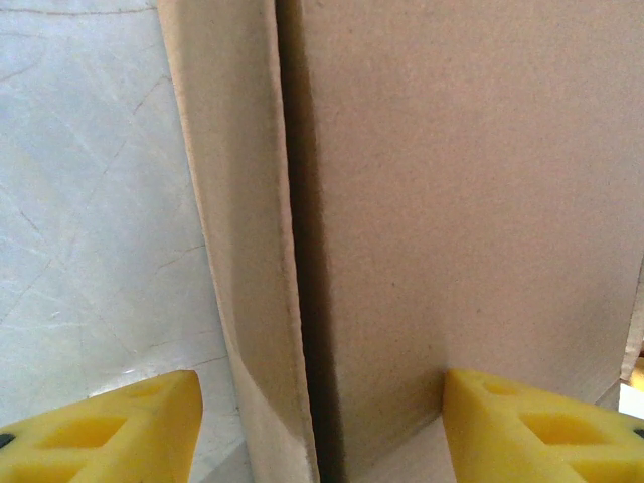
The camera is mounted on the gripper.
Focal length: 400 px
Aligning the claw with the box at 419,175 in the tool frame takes 21mm right and 49mm up.
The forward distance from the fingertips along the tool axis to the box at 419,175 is 12mm.
